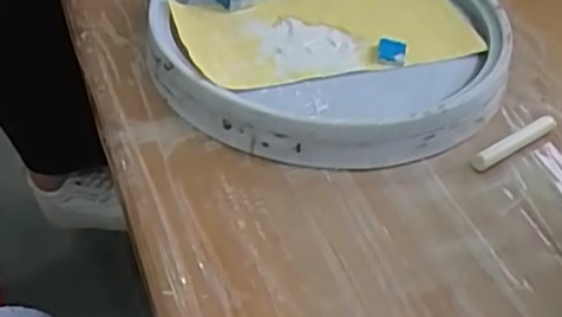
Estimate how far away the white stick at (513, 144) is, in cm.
52.3
